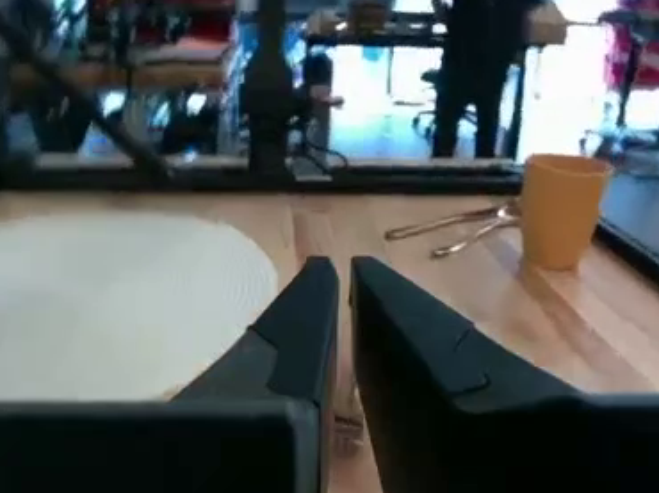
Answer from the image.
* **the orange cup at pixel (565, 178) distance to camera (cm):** 53
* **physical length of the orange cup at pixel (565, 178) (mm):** 117
